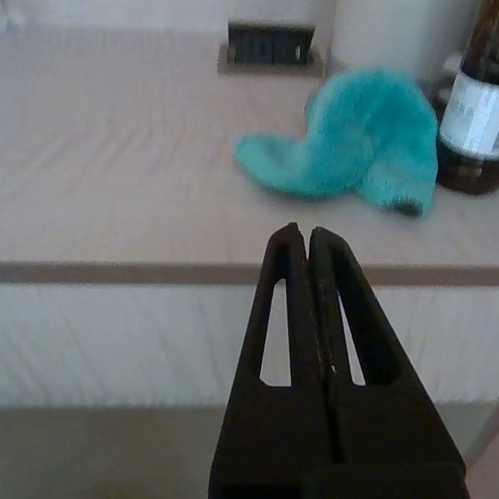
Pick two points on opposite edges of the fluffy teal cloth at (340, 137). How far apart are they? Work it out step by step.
True size ≈ 10.1 cm
Opposite edges: (330, 196), (352, 71)
Apparent size = √((352 − 330)² + (196 − 71)²) = 127 px
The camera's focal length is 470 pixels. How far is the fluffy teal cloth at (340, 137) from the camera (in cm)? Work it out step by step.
Distance from the camera = focal length × true size ÷ apparent size = 470 × 10.1 ÷ 127 = 37.4 cm
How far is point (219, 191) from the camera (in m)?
0.38
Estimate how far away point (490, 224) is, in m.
0.36
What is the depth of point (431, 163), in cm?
37.8
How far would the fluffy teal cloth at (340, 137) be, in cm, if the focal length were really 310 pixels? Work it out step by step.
Distance from the camera = focal length × true size ÷ apparent size = 310 × 10.1 ÷ 127 = 24.7 cm
